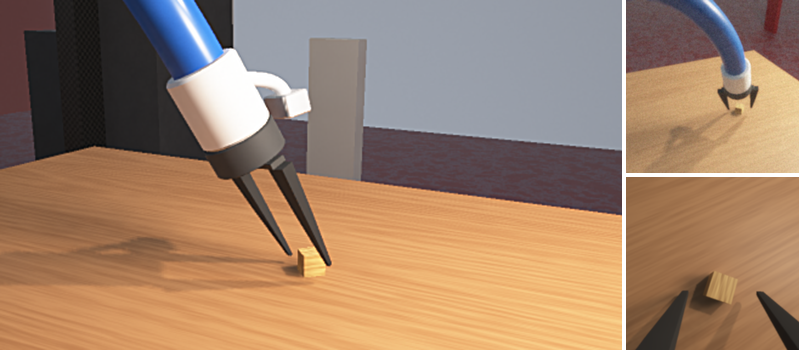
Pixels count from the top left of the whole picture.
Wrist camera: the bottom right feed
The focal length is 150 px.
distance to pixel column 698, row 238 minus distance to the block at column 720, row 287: 28 millimeters
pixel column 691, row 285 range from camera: 155 millimeters
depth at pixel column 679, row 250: 159 millimeters
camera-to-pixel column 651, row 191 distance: 164 millimeters
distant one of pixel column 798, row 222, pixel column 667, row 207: Pixel column 798, row 222
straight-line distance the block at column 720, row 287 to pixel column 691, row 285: 34 millimeters
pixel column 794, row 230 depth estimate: 191 millimeters
